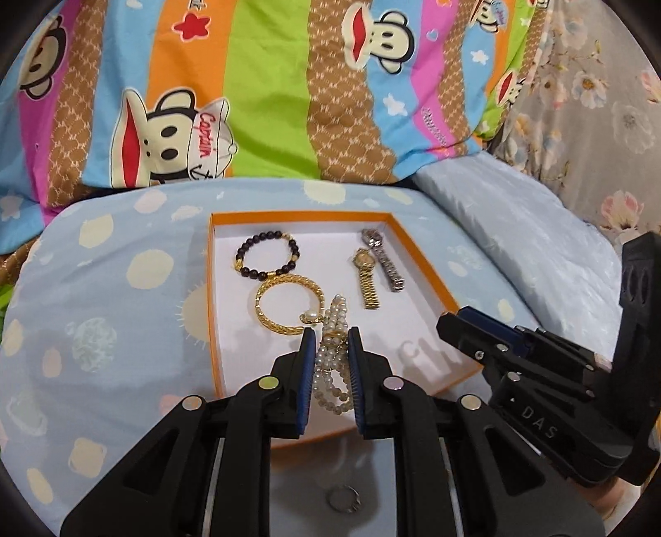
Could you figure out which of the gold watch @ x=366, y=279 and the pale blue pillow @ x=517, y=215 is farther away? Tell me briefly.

The pale blue pillow is further.

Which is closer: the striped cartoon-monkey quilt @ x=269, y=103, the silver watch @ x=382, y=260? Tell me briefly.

Pretty sure it's the silver watch.

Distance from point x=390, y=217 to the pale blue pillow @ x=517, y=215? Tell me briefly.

~0.37 metres

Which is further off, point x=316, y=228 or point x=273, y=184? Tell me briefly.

Point x=273, y=184 is further away.

